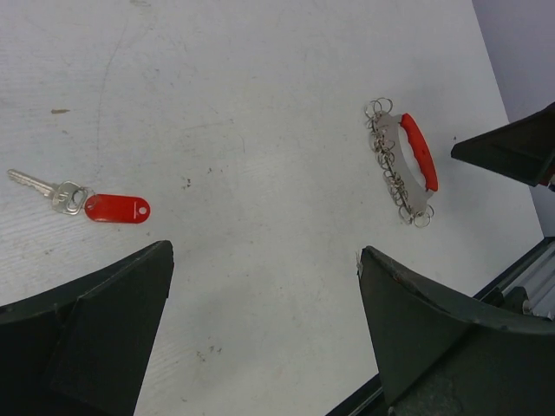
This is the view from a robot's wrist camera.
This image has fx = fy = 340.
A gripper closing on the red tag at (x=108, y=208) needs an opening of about 2.2 cm.
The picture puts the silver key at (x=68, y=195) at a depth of 26.2 cm.
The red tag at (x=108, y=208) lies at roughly 27.2 cm from the camera.
